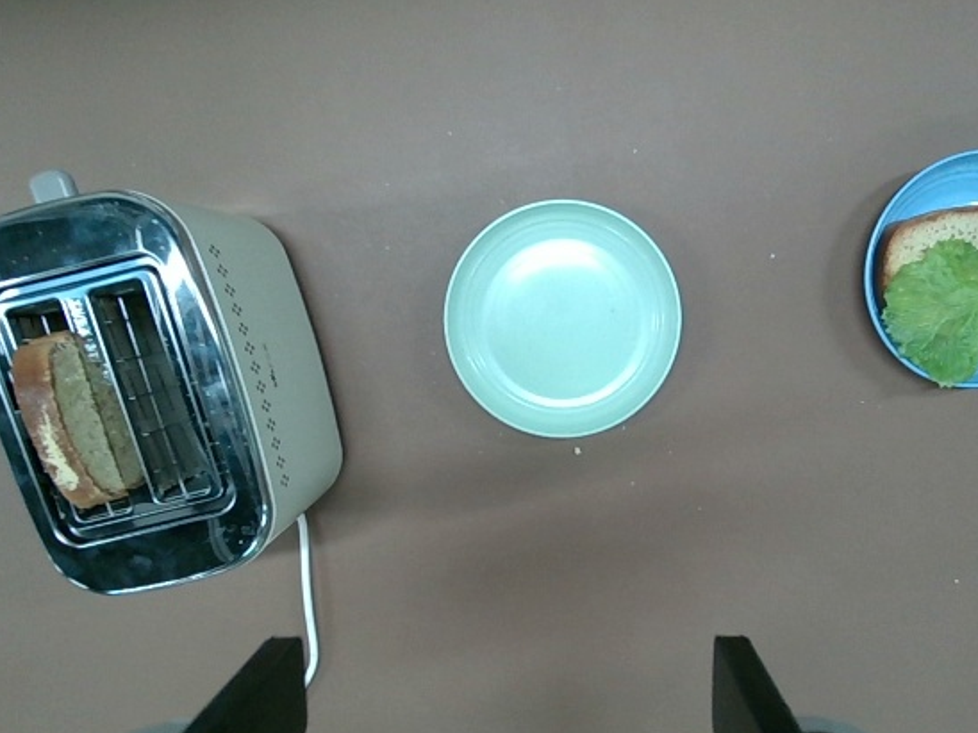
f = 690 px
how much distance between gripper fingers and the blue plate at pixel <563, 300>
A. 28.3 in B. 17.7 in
B
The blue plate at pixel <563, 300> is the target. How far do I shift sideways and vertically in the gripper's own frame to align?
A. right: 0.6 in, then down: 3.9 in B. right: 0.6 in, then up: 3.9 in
B
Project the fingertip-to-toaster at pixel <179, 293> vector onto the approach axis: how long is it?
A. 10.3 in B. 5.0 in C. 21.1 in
A
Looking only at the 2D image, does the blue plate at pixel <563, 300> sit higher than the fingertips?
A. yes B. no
A
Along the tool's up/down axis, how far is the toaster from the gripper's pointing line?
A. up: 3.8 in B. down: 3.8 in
A
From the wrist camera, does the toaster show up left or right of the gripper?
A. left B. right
A
